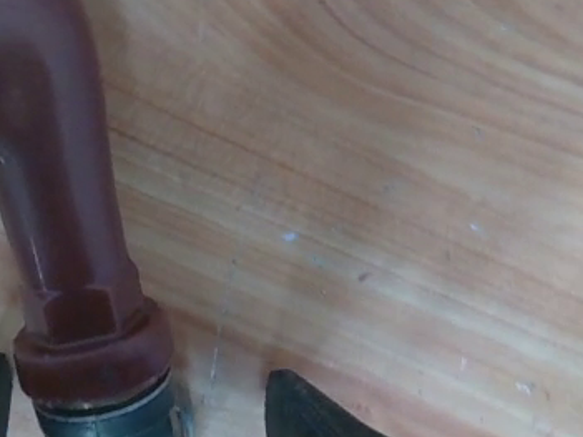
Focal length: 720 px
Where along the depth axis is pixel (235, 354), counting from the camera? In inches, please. That's 5.9 inches.
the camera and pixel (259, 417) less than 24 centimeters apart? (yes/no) Yes.
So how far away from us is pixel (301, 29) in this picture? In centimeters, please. 12.9 centimeters.
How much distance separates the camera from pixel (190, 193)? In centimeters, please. That's 13.6 centimeters.
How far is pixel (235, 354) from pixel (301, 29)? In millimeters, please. Roughly 65 millimeters in a straight line.
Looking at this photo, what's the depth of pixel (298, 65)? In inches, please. It's 5.2 inches away.
